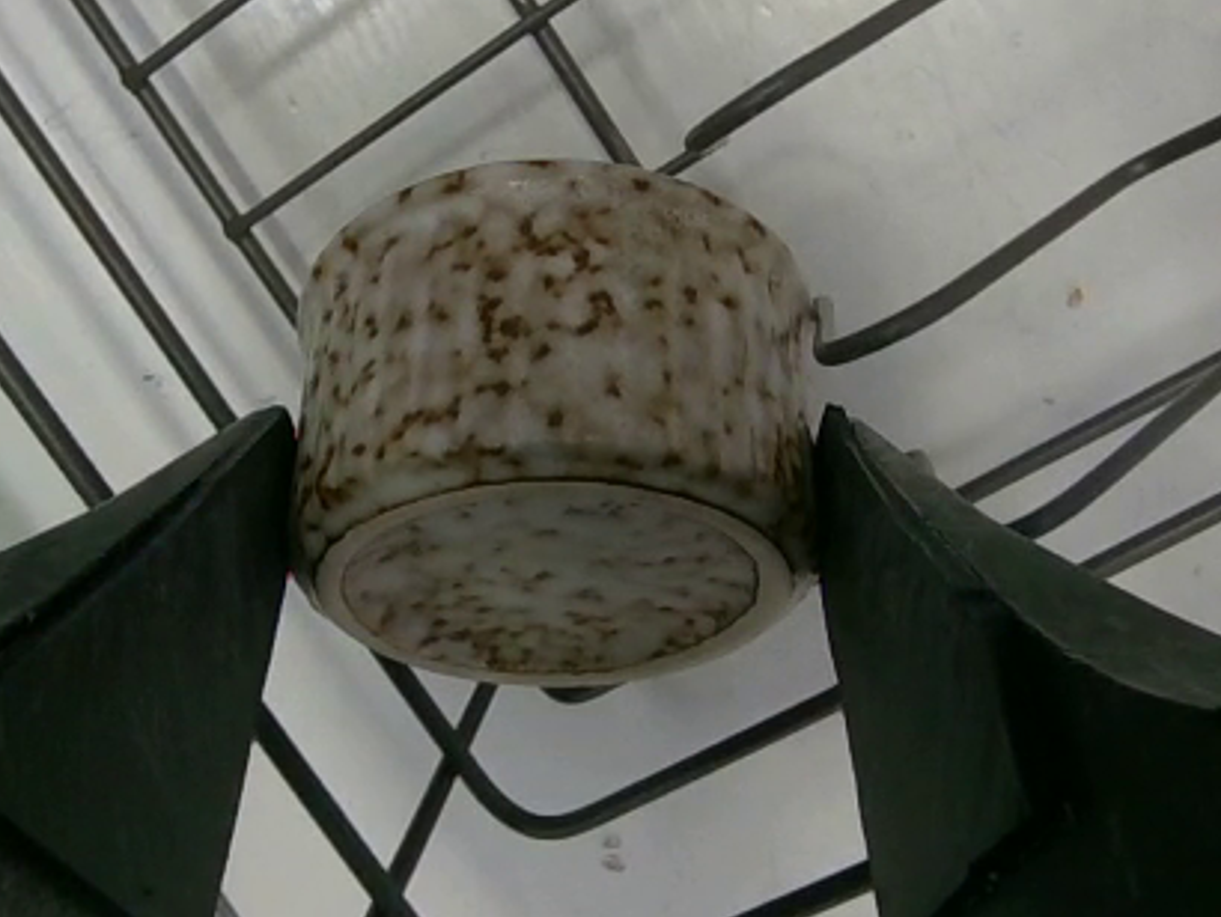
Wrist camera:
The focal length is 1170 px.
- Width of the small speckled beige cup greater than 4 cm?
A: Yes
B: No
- A
